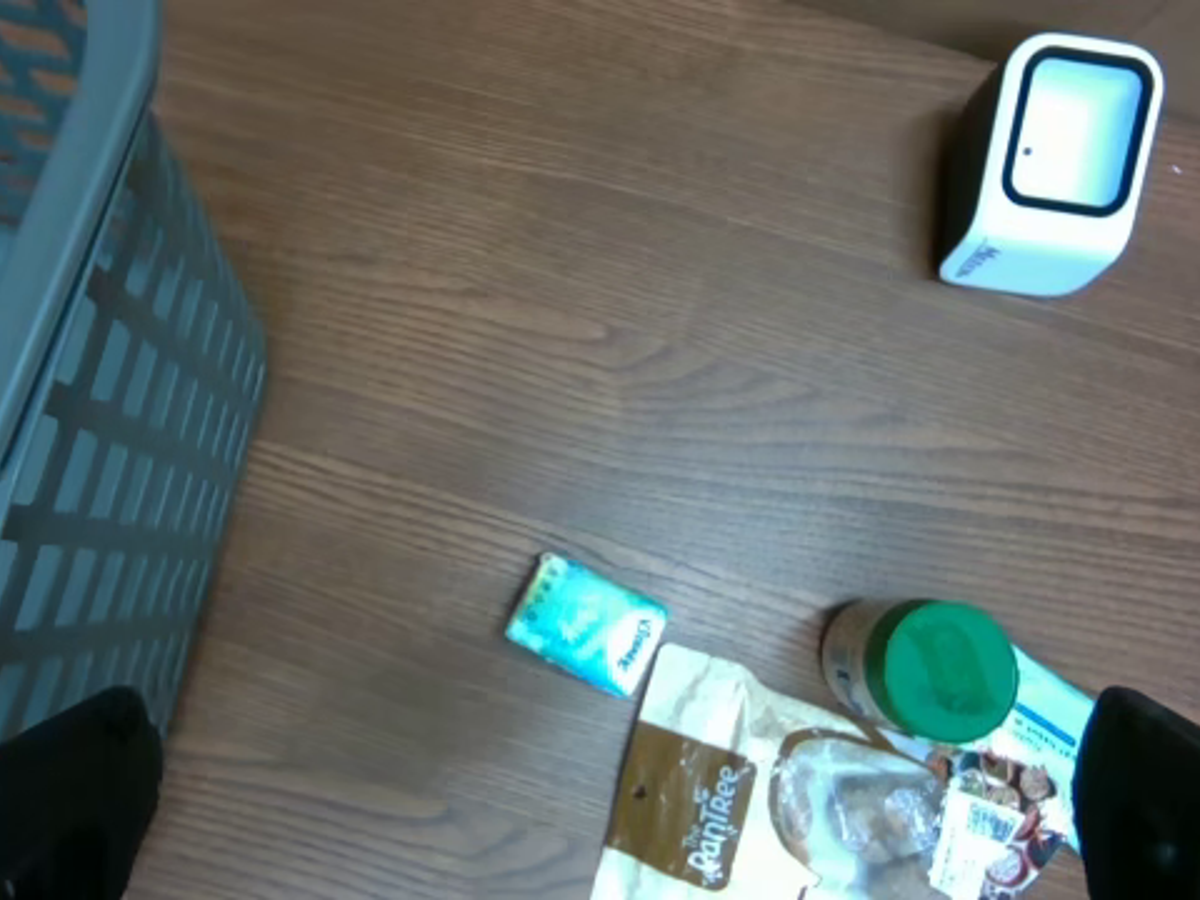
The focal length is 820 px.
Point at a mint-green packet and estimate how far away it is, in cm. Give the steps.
Location: (586, 623)
Edges: (525, 592), (651, 658)
Size in pixels = √((651 − 525)² + (658 − 592)²) = 142 px
Real size ≈ 7.5 cm
Distance = focal length × real size ÷ size in pixels = 820 × 7.5 ÷ 142 = 43.3 cm
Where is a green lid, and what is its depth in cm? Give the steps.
Location: (943, 663)
Edges: (868, 671), (1016, 671)
Size in pixels = 1016 − 868 = 148 px
Real size ≈ 6.8 cm
Distance = focal length × real size ÷ size in pixels = 820 × 6.8 ÷ 148 = 37.7 cm
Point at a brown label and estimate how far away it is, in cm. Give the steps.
Location: (686, 783)
Edges: (622, 790), (740, 824)
Size in pixels = √((740 − 622)² + (824 − 790)²) = 123 px
Real size ≈ 6.2 cm
Distance = focal length × real size ÷ size in pixels = 820 × 6.2 ÷ 123 = 41.3 cm
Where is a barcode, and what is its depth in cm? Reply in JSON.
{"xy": [993, 826], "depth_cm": 40.6}
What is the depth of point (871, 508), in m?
0.475
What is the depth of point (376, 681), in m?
0.443
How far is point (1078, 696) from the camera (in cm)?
44.1
